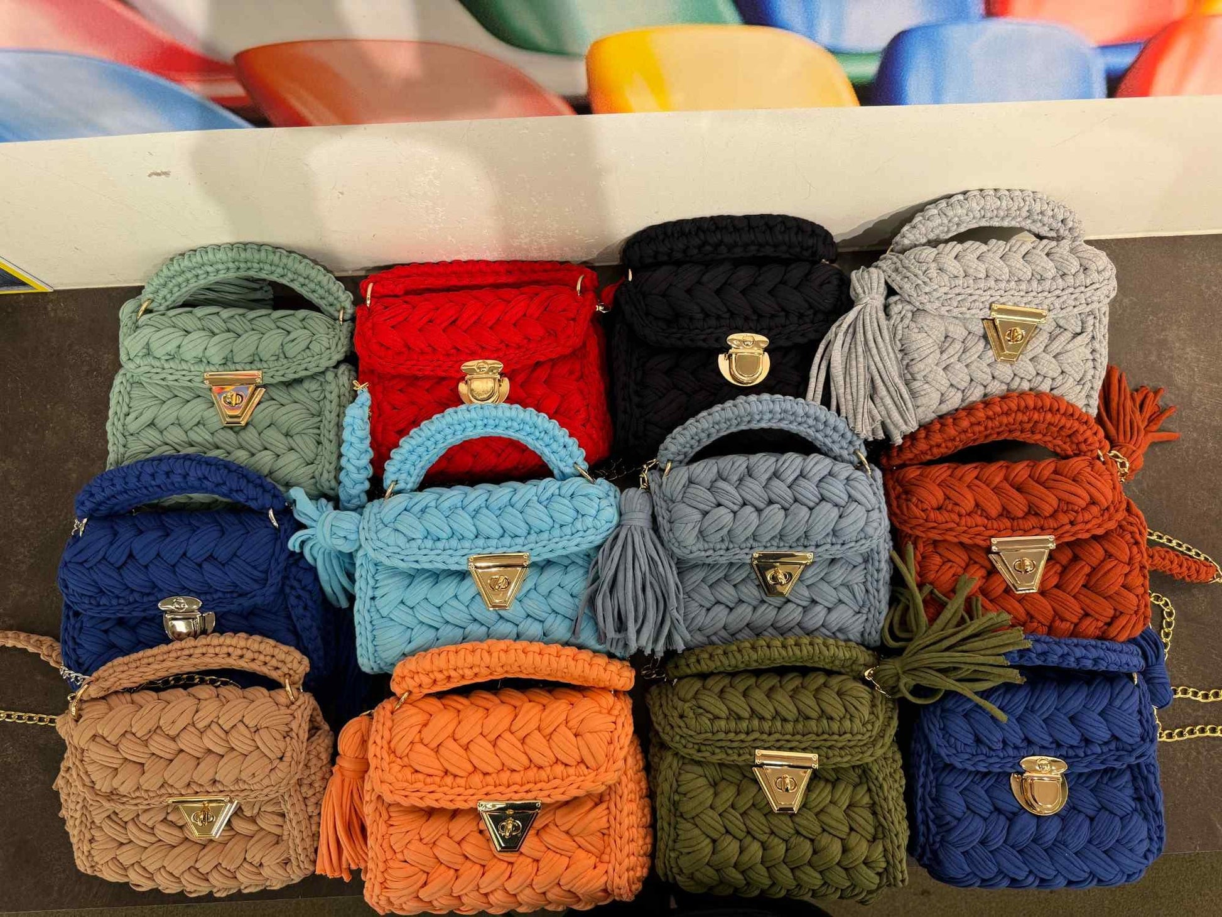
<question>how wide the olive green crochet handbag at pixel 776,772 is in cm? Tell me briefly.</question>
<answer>Something like 20.7 centimetres.</answer>
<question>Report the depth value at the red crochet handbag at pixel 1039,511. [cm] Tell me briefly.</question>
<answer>Around 68.4 centimetres.</answer>
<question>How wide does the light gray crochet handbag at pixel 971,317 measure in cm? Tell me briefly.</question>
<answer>The light gray crochet handbag at pixel 971,317: about 16.2 centimetres.</answer>
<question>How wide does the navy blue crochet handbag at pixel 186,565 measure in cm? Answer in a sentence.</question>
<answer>I'd estimate 19.7 centimetres.</answer>
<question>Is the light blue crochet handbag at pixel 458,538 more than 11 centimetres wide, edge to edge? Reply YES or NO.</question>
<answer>YES</answer>
